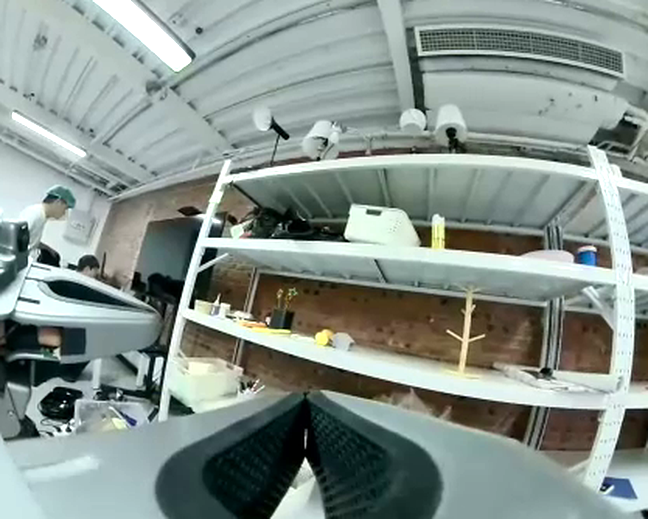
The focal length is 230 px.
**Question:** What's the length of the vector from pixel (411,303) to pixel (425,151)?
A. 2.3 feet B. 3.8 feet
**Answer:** B

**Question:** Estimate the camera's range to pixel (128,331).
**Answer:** 0.4 feet

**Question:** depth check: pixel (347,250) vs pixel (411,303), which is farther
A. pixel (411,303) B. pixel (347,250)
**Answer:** A

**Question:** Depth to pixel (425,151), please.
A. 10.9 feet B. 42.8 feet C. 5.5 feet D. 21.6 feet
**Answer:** C

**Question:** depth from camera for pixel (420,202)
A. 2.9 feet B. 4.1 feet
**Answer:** B

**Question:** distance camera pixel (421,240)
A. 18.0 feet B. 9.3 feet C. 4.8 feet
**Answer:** C

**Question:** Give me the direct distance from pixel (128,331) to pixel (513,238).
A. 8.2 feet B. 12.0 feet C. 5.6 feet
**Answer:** C

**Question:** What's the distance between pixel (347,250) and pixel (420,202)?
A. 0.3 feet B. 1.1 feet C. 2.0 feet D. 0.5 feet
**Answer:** C

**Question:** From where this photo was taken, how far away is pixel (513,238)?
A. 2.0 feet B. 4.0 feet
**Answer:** B

